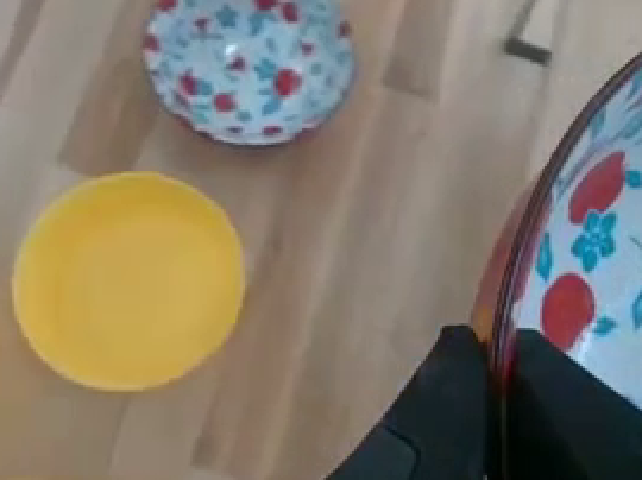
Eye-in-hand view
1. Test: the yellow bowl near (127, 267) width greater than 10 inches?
no
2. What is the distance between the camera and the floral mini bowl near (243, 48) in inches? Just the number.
19.5
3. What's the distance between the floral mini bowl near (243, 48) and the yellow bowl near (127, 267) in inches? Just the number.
6.1
